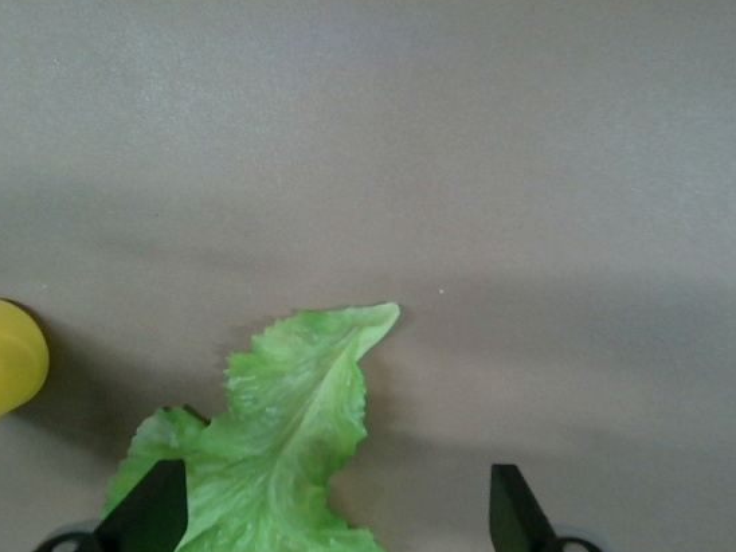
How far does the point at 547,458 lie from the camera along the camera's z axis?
210 millimetres

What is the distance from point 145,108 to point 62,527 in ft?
0.61

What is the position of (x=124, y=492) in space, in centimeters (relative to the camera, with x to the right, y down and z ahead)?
(-9.6, 8.6, 20.4)

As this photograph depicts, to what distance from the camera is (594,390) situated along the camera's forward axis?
0.670ft

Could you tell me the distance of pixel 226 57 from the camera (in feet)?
0.63

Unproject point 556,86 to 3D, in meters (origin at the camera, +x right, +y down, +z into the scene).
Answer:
(0.068, -0.069, 0.187)

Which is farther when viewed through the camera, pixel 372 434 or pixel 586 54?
pixel 372 434

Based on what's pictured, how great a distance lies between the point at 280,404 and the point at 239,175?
89 mm

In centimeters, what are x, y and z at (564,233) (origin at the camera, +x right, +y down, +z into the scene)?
(7.5, -1.6, 19.5)

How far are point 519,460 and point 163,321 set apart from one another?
156mm

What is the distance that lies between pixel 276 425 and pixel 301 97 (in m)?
0.12

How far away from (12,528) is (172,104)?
0.655 ft

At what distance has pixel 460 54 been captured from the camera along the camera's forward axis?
188 mm

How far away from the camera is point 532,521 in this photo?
11.4cm

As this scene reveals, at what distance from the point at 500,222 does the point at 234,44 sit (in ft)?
0.39

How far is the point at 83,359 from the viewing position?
0.21 m

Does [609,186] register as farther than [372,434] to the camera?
No

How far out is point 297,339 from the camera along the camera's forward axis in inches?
7.93

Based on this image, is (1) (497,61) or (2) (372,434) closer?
(1) (497,61)

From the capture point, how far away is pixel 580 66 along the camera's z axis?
0.610 ft

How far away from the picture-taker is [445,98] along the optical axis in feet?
0.62
